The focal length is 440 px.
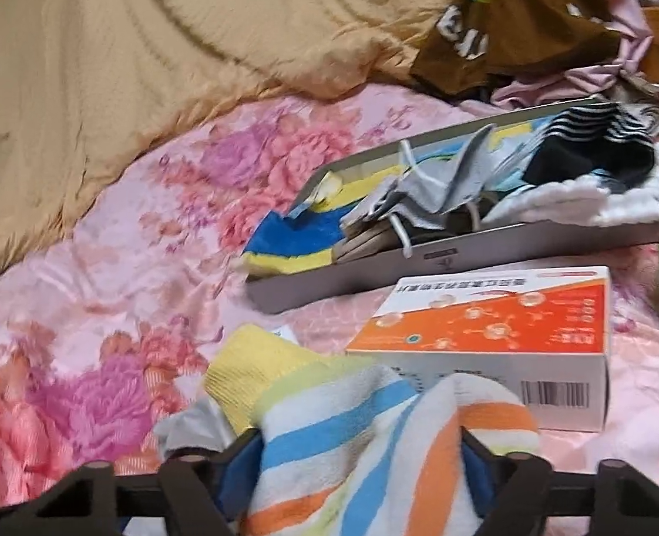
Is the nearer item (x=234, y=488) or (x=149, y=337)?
(x=234, y=488)

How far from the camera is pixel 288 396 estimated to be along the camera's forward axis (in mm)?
134

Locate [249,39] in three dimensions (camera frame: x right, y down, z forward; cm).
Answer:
(-15.7, -45.0, 75.7)

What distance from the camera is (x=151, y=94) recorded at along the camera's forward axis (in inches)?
28.77

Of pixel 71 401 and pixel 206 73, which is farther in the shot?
pixel 206 73

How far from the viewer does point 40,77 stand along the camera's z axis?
837mm

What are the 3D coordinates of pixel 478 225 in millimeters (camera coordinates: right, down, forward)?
(98, -30, 278)

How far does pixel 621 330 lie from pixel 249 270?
285 millimetres

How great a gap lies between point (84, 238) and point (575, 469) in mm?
679

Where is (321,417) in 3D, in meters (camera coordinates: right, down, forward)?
(-0.003, 0.045, 0.127)

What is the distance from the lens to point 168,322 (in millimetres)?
341

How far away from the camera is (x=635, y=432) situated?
14.4 cm

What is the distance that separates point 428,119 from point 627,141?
0.378 metres

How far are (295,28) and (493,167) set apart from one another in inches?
26.78

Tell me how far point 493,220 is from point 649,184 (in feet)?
0.353

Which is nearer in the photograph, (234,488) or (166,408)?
(234,488)

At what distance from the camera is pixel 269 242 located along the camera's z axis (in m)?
0.419

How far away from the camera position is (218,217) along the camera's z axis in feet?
1.914

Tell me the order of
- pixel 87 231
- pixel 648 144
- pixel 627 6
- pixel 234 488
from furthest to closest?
pixel 87 231 → pixel 627 6 → pixel 648 144 → pixel 234 488

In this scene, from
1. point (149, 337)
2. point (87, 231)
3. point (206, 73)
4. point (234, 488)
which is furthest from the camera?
point (206, 73)

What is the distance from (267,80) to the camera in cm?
70.8

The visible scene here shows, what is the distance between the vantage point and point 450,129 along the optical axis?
488 mm

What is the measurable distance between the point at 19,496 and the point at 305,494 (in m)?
0.228
